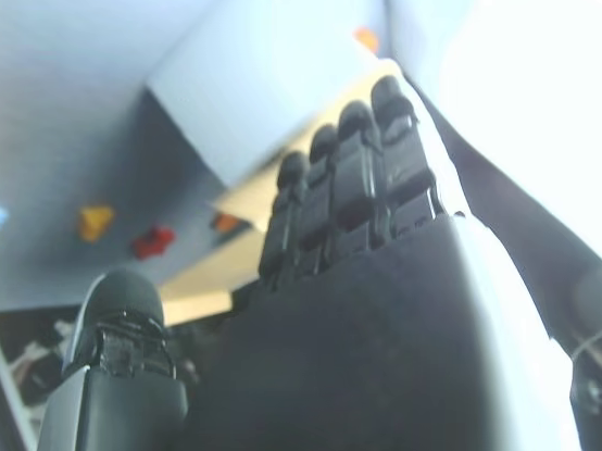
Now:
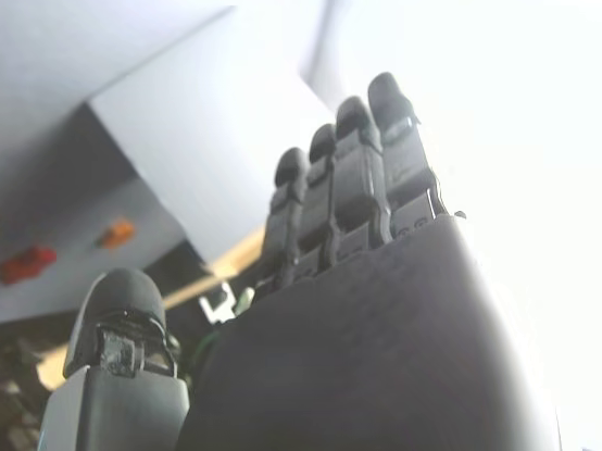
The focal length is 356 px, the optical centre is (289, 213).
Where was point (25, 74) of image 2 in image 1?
[86, 64]
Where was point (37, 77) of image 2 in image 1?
[97, 66]
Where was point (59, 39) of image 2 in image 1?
[102, 27]
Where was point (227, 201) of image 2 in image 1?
[259, 150]
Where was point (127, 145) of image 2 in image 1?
[177, 113]
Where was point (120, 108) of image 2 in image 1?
[170, 82]
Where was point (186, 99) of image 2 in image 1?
[221, 61]
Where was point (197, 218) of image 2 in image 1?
[234, 170]
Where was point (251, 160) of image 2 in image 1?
[280, 105]
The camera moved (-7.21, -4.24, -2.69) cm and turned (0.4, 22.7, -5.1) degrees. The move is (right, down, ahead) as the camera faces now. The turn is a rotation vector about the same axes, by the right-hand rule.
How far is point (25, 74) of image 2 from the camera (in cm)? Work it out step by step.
Same point in image 1: (86, 64)
Lens distortion: small
With the camera's turn undone = (86, 64) rotated by (-0.4, -22.7, 5.1) degrees = (-147, -25)
Shift in x = -147 − 25 = -172 px
Pixels from centre = -147 − 289 = -436 px
Depth = (focal length × move right − pixels from centre × move ahead) / shift = (356 × (-7.21) − (-436) × (-2.69)) / (-172) = (-2566.76 − 1172.84) / (-172) = -3739.6 / (-172) = 21.7 cm
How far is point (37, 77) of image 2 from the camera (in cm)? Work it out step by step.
Same point in image 1: (97, 66)
Lens distortion: small
With the camera's turn undone = (97, 66) rotated by (-0.4, -22.7, 5.1) degrees = (-126, -18)
Shift in x = -126 − 37 = -163 px
Pixels from centre = -126 − 289 = -415 px
Depth = (focal length × move right − pixels from centre × move ahead) / shift = (356 × (-7.21) − (-415) × (-2.69)) / (-163) = (-2566.76 − 1116.35) / (-163) = -3683.11 / (-163) = 22.6 cm
